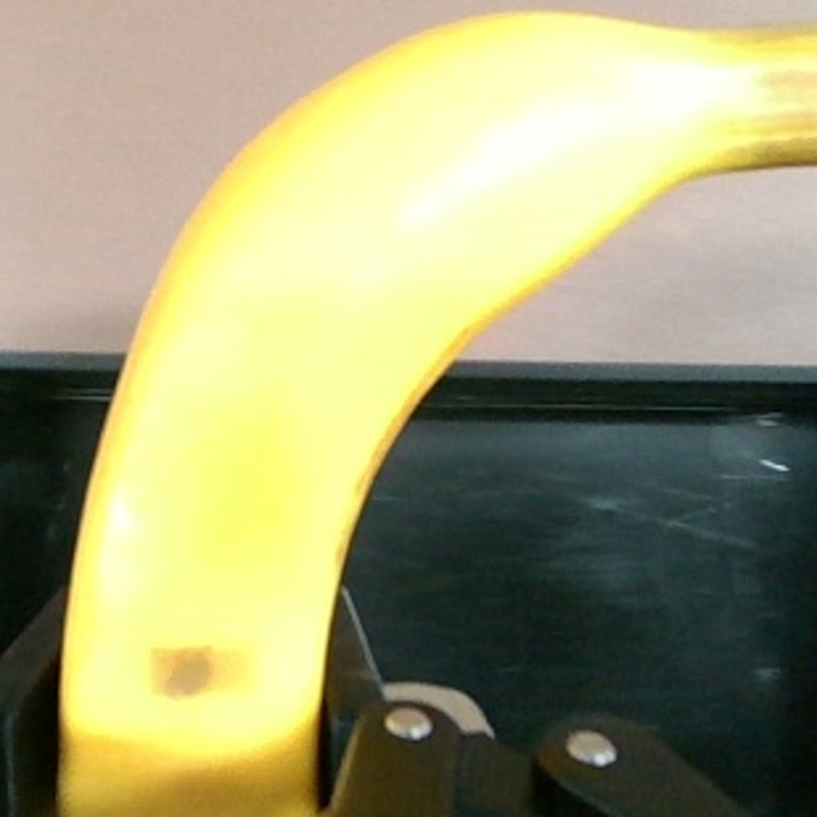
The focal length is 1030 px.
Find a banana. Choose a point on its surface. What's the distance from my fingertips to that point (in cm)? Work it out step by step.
Where the fingertips would meet: pixel (197, 676), depth ≈ 16.4 cm
Banana: pixel (421, 191), depth ≈ 11.7 cm
Forward = object depth - fingertip depth = 11.7 - 16.4 = -4.7 cm
Right of the fingertips ≈ 2.9 cm
Down from the fingertips ≈ -7.3 cm
Distance = √(forward² + right² + down²) = √((-4.7)² + 2.9² + (-7.3)²) = 9.2 cm
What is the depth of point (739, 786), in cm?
31.9
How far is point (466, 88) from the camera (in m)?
0.12
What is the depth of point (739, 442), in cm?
32.8
